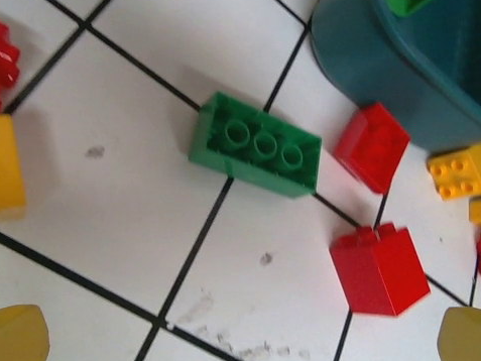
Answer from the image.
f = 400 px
How do I reposition the tool tip sideways and up or down so it's aimed at the loose green brick seen at (256, 145)? A rough figure will do. Use a full sentence.
Answer: To face the loose green brick seen at (256, 145) head-on, the hand should translate 7 mm to the right and 2 mm up.
How far ahead, along the approach direction, is the loose green brick seen at (256, 145) from the gripper fingers? A rough figure will do. Use a full sentence.
Answer: Along the tool axis, the loose green brick seen at (256, 145) sits beyond the tool tip by 110 mm.
